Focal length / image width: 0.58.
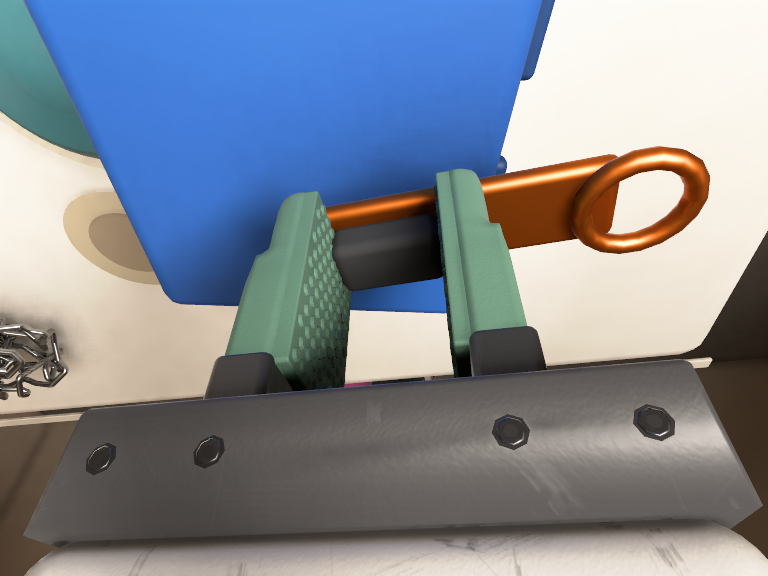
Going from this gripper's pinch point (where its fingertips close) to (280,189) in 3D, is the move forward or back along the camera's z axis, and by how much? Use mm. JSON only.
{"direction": "forward", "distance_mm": 20}

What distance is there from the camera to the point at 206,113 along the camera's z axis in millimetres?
131

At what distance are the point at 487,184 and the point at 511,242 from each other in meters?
0.022

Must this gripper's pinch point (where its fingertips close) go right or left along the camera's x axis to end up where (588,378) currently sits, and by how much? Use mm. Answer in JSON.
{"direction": "right", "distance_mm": 27}

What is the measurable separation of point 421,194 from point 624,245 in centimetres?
5.9

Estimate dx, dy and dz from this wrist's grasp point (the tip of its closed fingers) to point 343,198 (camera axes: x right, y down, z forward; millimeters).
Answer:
(-15, -15, 23)

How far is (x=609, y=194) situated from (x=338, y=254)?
73 mm

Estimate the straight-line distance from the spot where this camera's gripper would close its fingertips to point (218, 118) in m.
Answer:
0.060

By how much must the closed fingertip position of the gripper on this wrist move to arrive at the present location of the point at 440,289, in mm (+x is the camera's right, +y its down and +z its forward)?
(22, 16, 57)

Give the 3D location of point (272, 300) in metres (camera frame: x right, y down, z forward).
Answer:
(-0.023, 0.003, 0.094)

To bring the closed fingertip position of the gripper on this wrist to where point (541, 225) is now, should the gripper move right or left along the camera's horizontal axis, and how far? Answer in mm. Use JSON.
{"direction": "right", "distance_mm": 43}

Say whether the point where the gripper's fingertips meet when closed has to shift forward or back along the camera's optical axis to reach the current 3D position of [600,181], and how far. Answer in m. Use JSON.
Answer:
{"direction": "back", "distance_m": 0.019}

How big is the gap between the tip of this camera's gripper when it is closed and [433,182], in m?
0.030

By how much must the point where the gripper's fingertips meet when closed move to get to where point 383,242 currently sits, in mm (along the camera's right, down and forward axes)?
(-1, 3, -11)

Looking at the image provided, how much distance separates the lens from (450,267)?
92 millimetres

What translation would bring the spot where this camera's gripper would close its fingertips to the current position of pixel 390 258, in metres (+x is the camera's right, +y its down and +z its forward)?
(0.000, 0.007, -0.008)

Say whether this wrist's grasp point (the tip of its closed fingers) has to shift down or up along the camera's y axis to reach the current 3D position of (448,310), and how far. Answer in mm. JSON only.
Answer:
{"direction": "down", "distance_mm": 20}

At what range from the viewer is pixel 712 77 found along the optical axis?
0.293 meters

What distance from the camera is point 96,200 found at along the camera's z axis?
368mm

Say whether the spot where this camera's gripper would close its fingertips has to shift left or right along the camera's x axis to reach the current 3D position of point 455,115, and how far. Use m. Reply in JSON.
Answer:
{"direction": "right", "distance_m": 0.019}
